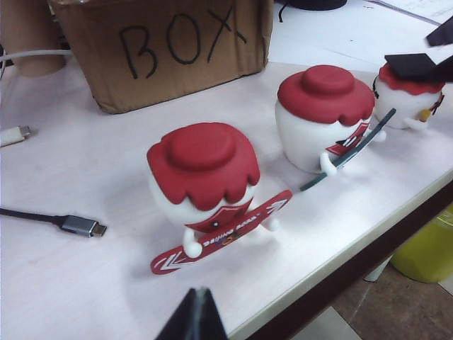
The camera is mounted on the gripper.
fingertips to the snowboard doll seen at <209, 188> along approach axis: 7.4 cm
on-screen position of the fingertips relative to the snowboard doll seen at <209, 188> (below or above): below
